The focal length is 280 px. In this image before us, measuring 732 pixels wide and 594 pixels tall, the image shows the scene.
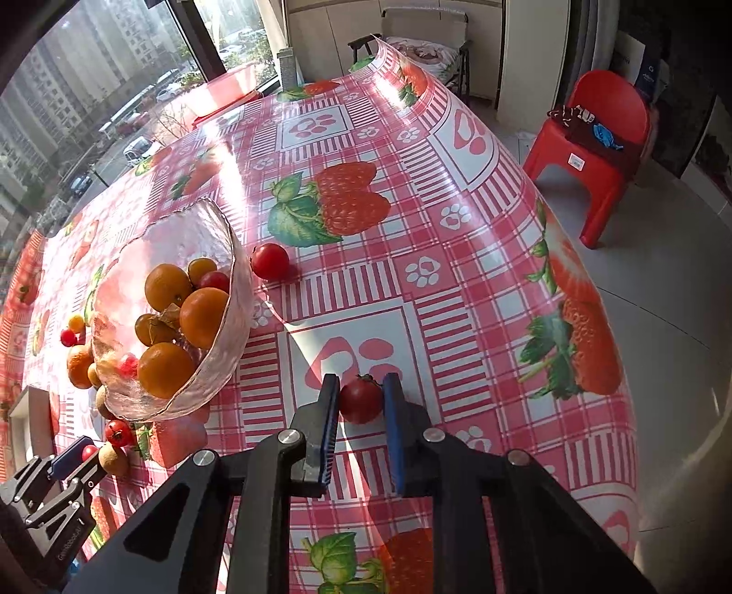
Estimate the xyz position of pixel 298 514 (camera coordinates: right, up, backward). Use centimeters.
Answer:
(-3.0, -10.1, -11.2)

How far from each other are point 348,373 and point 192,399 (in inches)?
2.98

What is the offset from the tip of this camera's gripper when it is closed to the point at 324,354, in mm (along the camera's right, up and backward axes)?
(-19, 15, -14)

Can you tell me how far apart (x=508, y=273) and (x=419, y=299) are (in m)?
0.049

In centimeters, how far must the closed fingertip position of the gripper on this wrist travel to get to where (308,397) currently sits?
2.8

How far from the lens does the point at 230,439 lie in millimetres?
132

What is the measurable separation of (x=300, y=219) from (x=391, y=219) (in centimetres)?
6.2

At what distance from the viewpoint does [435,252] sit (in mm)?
151

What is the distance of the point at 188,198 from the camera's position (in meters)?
0.224

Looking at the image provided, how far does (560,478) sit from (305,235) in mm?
199

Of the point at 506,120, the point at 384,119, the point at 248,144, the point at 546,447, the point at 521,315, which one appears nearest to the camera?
the point at 546,447

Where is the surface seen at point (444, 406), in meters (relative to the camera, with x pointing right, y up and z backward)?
(0.040, -0.044, -0.122)

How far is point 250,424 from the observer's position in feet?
0.440

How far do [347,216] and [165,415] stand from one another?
0.155m

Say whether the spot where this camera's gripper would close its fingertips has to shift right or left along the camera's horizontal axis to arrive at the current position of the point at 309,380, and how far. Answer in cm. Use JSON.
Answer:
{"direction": "left", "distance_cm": 2.6}

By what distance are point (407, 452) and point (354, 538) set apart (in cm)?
7.9

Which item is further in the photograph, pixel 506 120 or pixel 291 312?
pixel 506 120

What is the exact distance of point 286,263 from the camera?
0.160 m

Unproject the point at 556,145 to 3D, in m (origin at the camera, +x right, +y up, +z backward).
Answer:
(0.611, 0.516, -0.597)

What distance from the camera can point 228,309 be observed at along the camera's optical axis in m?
0.108

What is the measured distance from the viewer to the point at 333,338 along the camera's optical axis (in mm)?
146

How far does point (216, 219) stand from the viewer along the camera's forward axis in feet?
0.432

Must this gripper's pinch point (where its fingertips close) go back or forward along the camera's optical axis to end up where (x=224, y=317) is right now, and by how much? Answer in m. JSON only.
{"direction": "back", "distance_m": 0.022}

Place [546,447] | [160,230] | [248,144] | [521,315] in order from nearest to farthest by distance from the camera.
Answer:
[546,447] → [521,315] → [160,230] → [248,144]

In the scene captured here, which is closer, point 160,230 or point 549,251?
point 549,251

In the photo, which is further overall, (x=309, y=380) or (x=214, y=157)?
(x=214, y=157)

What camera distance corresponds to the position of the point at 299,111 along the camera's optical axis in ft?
0.834
